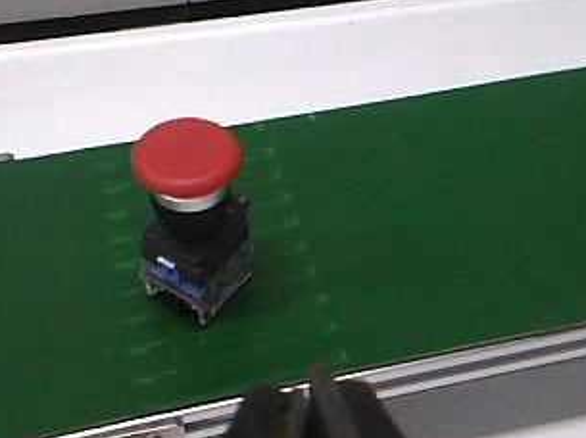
| farther one between the surface at <18, 72> and the surface at <406, 292> | the surface at <18, 72> |
| distance from camera to the surface at <504, 202> | 42 cm |
| the surface at <62, 75> distance to camera | 59 cm |
| the surface at <477, 389> distance from viewpoint | 39 cm |
| 3D distance between the surface at <431, 264> and the surface at <406, 292> | 2 cm |
| range the surface at <431, 369> to the surface at <477, 389> | 3 cm |
| Distance (the surface at <504, 202>, the surface at <18, 72>) | 32 cm |
